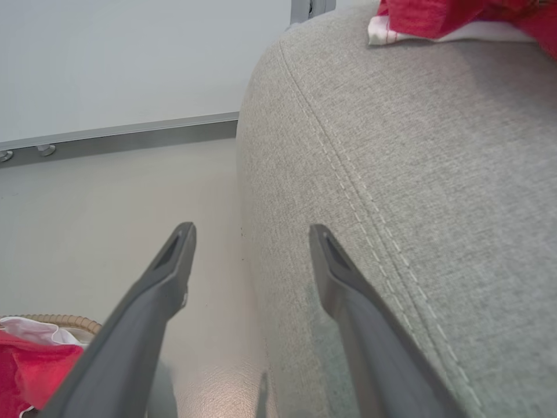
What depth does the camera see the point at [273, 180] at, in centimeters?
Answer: Maybe 18.9 centimeters.
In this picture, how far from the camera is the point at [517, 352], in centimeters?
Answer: 9.1 centimeters, roughly.
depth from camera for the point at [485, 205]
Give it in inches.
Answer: It's roughly 4.5 inches from the lens.
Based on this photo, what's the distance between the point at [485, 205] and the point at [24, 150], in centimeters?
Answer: Looks like 86.3 centimeters.
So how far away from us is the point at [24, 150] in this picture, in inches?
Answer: That's 23.9 inches.
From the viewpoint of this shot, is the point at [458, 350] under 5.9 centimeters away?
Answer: no
